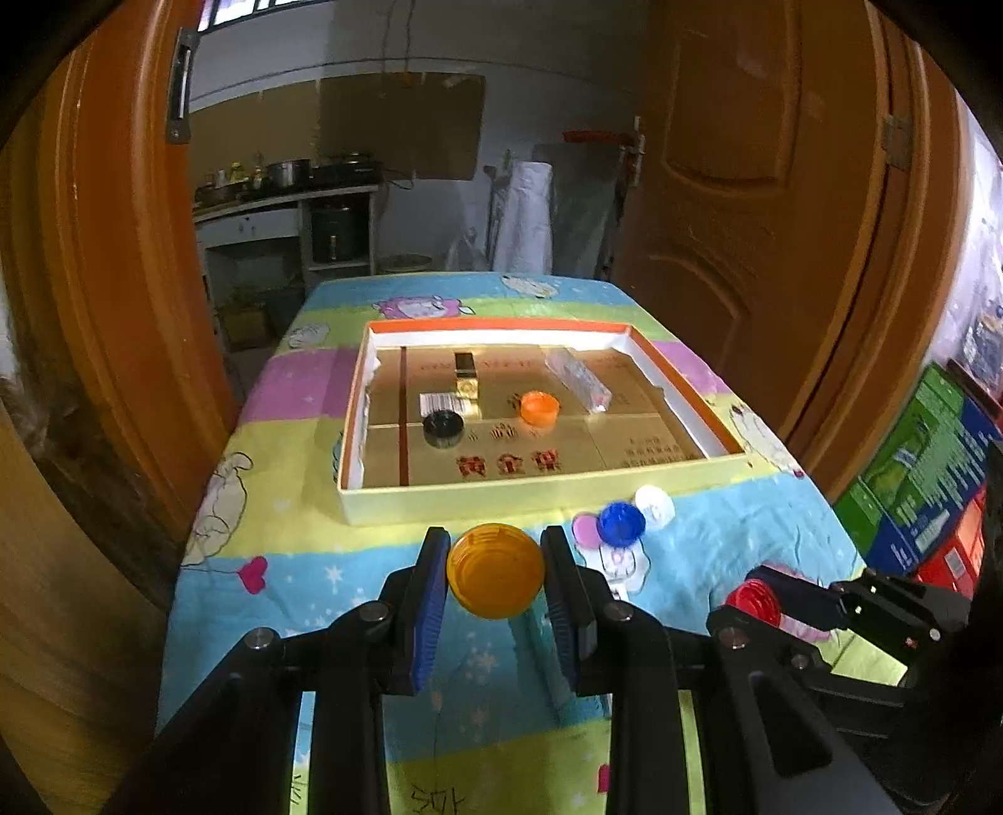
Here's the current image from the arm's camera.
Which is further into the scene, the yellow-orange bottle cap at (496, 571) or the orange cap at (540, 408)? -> the orange cap
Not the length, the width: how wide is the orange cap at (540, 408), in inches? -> 1.3 inches
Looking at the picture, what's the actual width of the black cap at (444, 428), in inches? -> 1.2 inches
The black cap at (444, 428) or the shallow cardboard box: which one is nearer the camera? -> the shallow cardboard box
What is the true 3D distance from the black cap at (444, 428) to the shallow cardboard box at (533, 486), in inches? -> 3.4 inches
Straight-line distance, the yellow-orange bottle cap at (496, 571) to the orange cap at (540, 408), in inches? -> 8.1 inches
